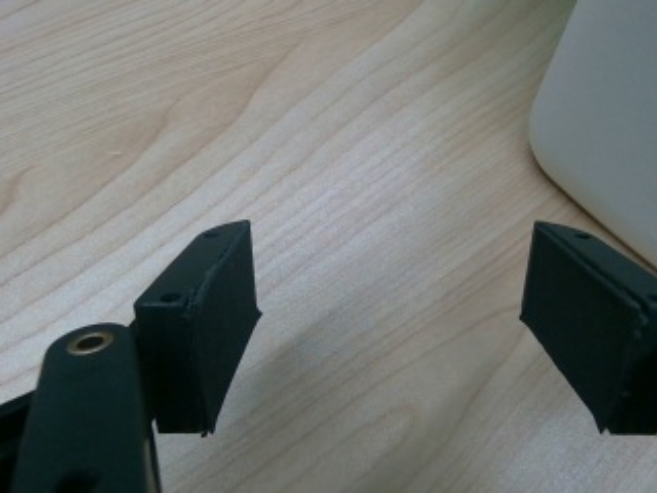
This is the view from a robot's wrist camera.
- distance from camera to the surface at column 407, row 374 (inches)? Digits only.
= 4.5
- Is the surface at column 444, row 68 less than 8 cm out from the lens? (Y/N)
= N
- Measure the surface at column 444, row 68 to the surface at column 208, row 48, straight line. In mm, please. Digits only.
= 95
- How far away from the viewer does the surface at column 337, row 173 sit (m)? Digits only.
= 0.148
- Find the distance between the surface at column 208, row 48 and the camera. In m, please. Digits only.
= 0.181
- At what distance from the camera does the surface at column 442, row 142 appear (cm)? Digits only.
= 15.5
